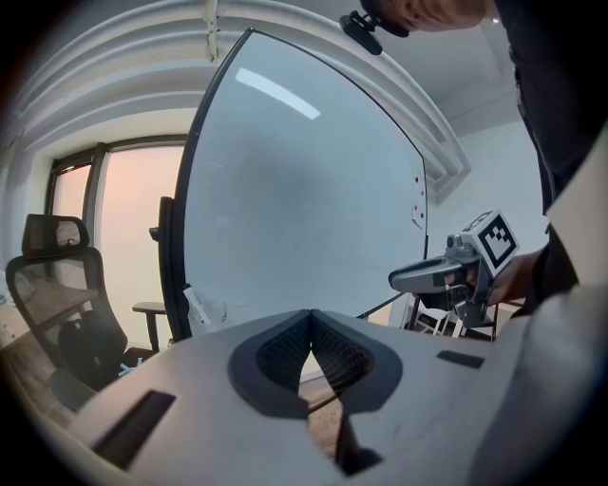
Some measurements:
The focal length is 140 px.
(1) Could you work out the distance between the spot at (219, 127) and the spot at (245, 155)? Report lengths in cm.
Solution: Close to 7.3 cm.
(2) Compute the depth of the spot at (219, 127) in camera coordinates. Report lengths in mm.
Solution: Around 192 mm.
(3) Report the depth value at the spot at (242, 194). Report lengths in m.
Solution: It's roughly 0.229 m from the lens.
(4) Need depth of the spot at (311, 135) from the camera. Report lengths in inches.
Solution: Around 11.4 in.
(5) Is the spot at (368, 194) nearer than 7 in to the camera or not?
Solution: no
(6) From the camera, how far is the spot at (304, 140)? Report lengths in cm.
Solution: About 28.2 cm from the camera.
